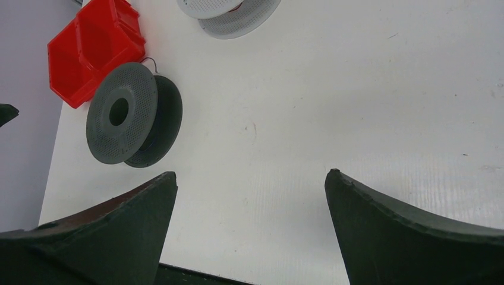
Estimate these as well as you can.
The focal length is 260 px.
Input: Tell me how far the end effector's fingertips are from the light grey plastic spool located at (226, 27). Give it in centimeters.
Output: Around 39.9 centimeters to the light grey plastic spool located at (226, 27).
